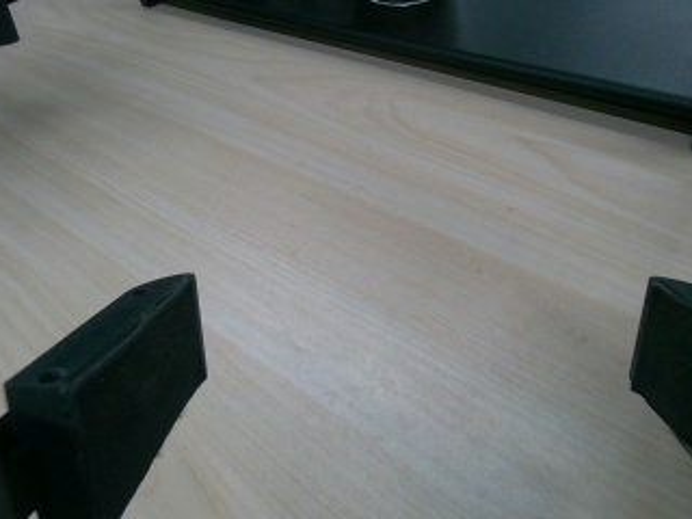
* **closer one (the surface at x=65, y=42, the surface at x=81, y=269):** The surface at x=81, y=269.
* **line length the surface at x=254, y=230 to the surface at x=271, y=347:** 5.7 cm.
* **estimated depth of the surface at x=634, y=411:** 13.0 cm.
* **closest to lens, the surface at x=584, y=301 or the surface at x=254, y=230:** The surface at x=584, y=301.
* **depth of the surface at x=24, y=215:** 22.7 cm.
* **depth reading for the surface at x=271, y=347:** 16.2 cm.
